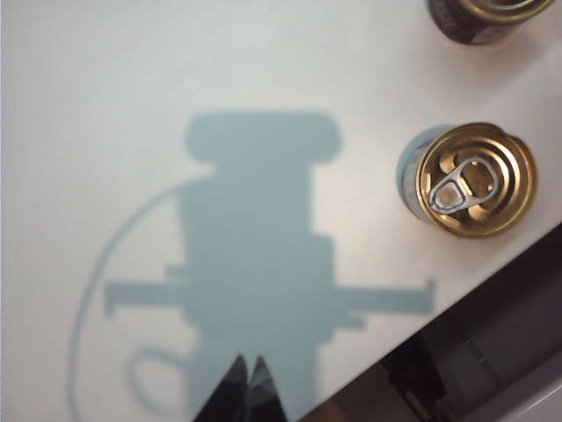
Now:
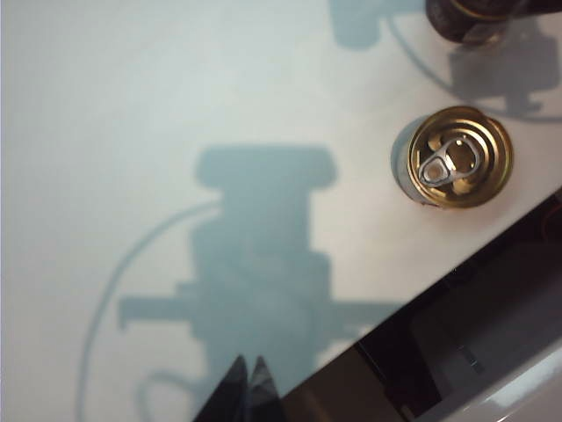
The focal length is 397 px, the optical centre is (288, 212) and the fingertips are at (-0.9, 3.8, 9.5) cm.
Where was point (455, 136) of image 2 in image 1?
[470, 156]
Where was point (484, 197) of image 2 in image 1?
[501, 226]
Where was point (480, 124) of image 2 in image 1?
[500, 143]
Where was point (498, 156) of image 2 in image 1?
[519, 179]
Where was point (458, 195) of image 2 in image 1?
[473, 222]
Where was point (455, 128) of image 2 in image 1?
[471, 147]
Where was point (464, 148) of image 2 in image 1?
[481, 168]
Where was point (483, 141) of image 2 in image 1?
[502, 161]
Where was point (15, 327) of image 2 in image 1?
out of view
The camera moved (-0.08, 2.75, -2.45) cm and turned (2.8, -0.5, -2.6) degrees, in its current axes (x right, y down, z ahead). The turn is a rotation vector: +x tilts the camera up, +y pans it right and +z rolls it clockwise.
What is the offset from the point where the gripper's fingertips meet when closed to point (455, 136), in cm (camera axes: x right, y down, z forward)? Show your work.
In image 1: (470, 156)
Lens distortion: small
Corrected for the turn = (470, 156) rotated by (-2.8, 0.5, 2.6) degrees = (475, 184)
Parallax in y = 184 - 136 = 48 px
Pixels from centre = 184 - 212 = -28 px
Depth = (focal length × move down - pixels from centre × move ahead) / parallax = (397 × 2.75 - (-28) × (-2.45)) / 48 = (1091.75 - 68.6) / 48 = 1023.15 / 48 = 21.3 cm
Right of the camera = (x - centre x) × depth / focal length = (455 - 288) × 21.3 / 397 = 9.0 cm
Down from the camera = (y - centre y) × depth / focal length = (136 - 212) × 21.3 / 397 = -4.1 cm
Offset = (right, down, depth) - fingertips = (9.0, -4.1, 21.3) - (-0.9, 3.8, 9.5) = (9.9, -7.9, 11.8) cm
Is that point where the fingertips would close? no
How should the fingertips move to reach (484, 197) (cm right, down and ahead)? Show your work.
In image 1: (501, 226)
Lens distortion: small
Corrected for the turn = (501, 226) rotated by (-2.8, 0.5, 2.6) degrees = (505, 255)
Parallax in y = 255 - 197 = 58 px
Pixels from centre = 255 - 212 = 43 px
Depth = (focal length × move down - pixels from centre × move ahead) / parallax = (397 × 2.75 - 43 × (-2.45)) / 58 = (1091.75 - (-105.35)) / 58 = 1197.1 / 58 = 20.6 cm
Right of the camera = (x - centre x) × depth / focal length = (484 - 288) × 20.6 / 397 = 10.2 cm
Down from the camera = (y - centre y) × depth / focal length = (197 - 212) × 20.6 / 397 = -0.8 cm
Offset = (right, down, depth) - fingertips = (10.2, -0.8, 20.6) - (-0.9, 3.8, 9.5) = (11.1, -4.6, 11.1) cm
Is that point where the fingertips would close? no
